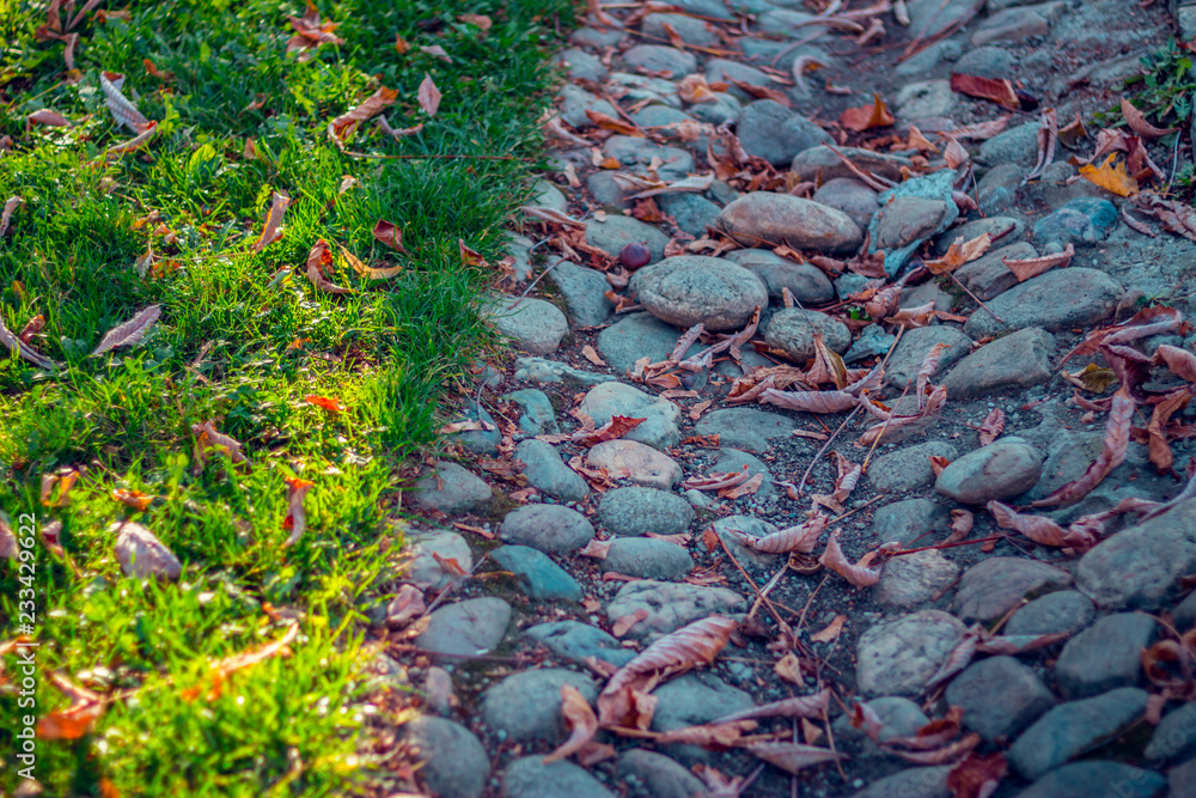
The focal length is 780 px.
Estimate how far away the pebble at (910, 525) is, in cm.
210.7
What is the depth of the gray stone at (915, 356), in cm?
261.7
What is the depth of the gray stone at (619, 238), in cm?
316.8
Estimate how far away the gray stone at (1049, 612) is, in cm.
166.8
